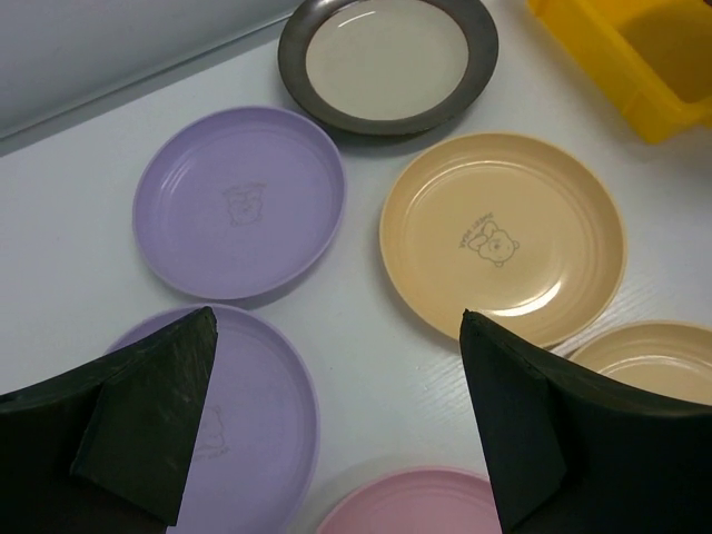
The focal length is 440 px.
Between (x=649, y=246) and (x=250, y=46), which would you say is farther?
(x=250, y=46)

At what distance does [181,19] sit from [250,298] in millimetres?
354

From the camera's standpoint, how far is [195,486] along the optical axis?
1.089ft

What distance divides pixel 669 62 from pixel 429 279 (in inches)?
13.17

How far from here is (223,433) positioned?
34.4 centimetres

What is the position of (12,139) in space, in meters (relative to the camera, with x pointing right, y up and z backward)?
(-0.400, 0.147, -0.497)

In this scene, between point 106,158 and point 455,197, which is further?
point 106,158

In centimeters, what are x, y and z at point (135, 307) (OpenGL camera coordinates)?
(-20.2, -3.6, -38.9)

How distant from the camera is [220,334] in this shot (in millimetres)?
370

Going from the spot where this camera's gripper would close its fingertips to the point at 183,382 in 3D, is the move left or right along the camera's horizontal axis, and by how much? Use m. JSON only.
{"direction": "left", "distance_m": 0.042}

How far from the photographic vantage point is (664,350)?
33.5cm

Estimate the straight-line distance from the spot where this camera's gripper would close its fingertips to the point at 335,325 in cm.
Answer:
22.2

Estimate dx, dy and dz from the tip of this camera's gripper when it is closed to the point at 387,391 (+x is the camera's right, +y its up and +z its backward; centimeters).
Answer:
(2.9, -8.0, -19.7)

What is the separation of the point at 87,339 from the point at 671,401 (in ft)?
1.407

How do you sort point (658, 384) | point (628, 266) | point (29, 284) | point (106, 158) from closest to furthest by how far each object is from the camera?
point (658, 384)
point (628, 266)
point (29, 284)
point (106, 158)

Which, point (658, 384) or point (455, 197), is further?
point (455, 197)

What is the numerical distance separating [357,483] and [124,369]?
0.909 feet

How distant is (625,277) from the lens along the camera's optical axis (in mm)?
362

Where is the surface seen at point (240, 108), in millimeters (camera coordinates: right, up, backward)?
(-118, 157, -429)

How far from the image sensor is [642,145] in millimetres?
406

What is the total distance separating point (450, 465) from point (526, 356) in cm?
25.8

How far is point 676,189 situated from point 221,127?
43.0 cm

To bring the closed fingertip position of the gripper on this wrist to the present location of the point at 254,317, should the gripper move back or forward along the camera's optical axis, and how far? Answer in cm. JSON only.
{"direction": "forward", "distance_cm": 20.5}

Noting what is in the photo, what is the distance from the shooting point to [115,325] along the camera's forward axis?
38.5cm

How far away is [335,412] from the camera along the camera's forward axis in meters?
0.344

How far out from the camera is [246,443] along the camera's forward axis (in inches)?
13.39

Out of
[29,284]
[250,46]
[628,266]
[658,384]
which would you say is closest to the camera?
[658,384]
